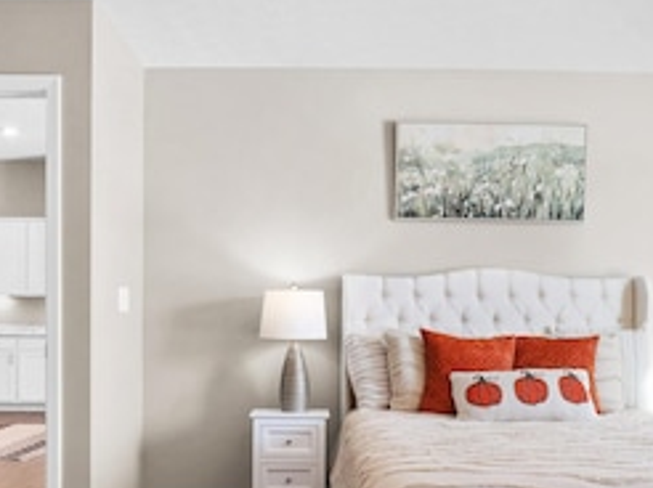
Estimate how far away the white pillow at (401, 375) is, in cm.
397.7
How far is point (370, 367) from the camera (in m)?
4.102
